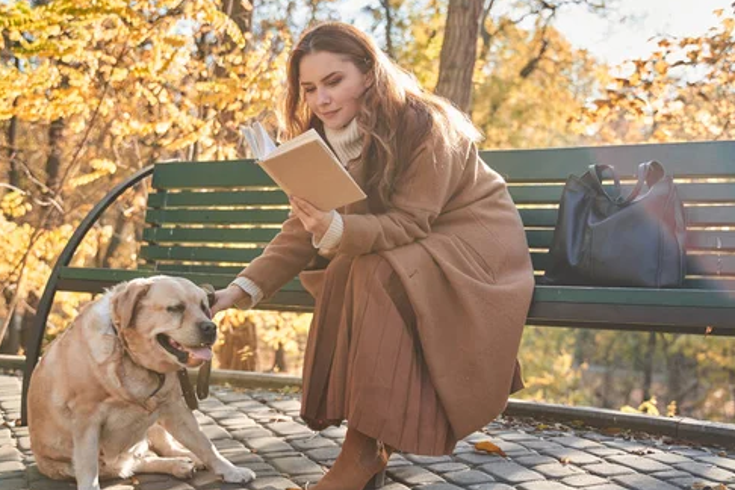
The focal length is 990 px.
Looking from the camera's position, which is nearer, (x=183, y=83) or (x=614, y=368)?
(x=183, y=83)

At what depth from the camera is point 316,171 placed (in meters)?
3.15

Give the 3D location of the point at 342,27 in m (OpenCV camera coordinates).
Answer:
(-0.10, -0.83, 3.80)

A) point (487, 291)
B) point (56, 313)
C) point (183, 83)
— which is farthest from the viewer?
point (56, 313)

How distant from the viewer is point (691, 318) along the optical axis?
3.74 meters

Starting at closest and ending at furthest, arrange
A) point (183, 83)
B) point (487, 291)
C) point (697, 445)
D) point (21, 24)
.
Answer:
point (487, 291) → point (697, 445) → point (21, 24) → point (183, 83)

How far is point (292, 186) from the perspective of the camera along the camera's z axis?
10.7ft

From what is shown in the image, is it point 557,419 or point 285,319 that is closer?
point 557,419

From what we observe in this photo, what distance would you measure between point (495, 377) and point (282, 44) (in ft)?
23.3

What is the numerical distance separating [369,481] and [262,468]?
64 cm

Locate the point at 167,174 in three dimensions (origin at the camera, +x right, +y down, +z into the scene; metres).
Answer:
(-1.20, -0.42, 5.91)

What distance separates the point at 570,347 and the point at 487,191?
24338 millimetres

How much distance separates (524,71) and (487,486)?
19.5 meters

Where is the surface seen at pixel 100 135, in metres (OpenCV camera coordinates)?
(-2.74, -1.13, 10.13)

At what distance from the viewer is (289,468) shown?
163 inches

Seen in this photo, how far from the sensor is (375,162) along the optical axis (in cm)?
371

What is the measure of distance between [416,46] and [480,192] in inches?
627

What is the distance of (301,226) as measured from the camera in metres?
4.02

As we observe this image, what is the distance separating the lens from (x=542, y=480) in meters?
3.92

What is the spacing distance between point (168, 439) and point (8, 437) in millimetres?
1064

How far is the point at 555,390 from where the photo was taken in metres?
22.4

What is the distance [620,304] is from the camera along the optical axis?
150 inches
